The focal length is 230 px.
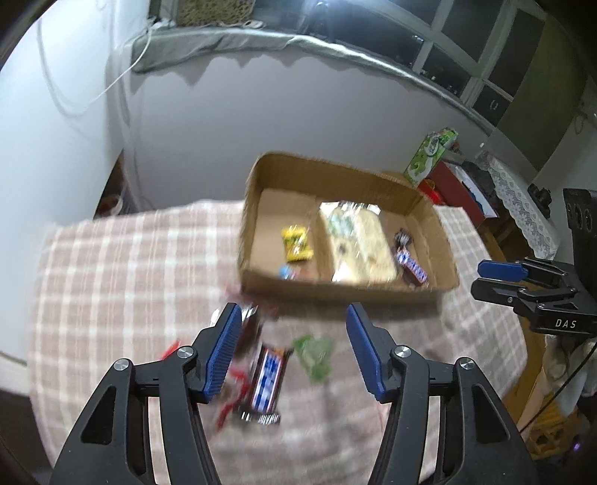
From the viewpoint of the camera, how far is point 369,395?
19.2 centimetres

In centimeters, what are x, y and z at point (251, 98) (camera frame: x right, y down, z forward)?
(-11.7, -40.8, 52.4)

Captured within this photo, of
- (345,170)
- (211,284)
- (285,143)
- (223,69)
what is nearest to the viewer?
(211,284)

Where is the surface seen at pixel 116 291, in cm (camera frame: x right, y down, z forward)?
(-19.3, 4.7, 19.0)

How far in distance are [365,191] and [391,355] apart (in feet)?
0.928

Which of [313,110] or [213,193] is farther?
[213,193]

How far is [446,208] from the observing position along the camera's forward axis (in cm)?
42.3

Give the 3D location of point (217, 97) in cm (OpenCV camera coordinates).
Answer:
(-20.5, -40.1, 49.1)

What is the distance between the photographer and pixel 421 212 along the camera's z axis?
1.036 ft

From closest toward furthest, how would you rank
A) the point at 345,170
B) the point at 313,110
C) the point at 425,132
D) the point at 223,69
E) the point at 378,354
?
the point at 378,354 < the point at 345,170 < the point at 223,69 < the point at 313,110 < the point at 425,132

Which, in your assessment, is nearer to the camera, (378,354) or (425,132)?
(378,354)

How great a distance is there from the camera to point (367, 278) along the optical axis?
22.9 centimetres

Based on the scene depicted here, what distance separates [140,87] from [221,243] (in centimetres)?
52.7

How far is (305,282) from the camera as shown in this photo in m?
0.186

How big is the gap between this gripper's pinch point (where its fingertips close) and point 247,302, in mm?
87

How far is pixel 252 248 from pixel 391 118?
732 millimetres

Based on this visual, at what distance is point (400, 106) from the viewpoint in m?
0.626

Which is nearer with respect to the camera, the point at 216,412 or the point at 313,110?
the point at 216,412

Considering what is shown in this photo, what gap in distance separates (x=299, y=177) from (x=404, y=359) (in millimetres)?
269

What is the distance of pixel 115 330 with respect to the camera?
0.169 metres

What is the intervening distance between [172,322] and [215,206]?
15.7 cm

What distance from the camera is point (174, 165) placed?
62.7 centimetres

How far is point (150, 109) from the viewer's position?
0.445 meters

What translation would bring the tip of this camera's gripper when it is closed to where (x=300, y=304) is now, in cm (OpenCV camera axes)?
(0.6, 2.5, 10.7)

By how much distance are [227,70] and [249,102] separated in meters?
0.119

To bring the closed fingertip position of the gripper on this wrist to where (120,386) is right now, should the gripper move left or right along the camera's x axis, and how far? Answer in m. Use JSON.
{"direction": "left", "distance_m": 0.057}

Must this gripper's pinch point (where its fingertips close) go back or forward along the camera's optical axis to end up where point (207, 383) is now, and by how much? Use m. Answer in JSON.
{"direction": "back", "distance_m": 0.068}
